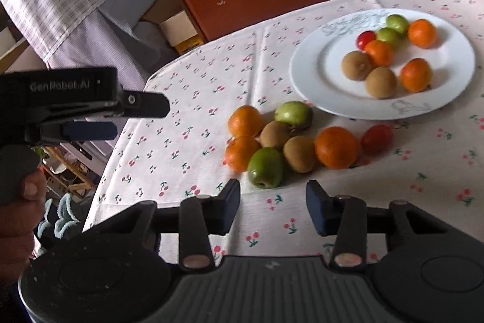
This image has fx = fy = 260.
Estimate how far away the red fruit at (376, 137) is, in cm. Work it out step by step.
Real size: about 2.2 cm
Endpoints: (374, 125), (380, 154)
Size in pixels = sqrt((380 - 374)^2 + (154 - 125)^2) = 30 px
Distance = focal length * real size / size in pixels = 260 * 2.2 / 30 = 19.1 cm
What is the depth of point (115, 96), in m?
0.123
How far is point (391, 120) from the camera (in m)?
0.205
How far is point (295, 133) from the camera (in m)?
0.232
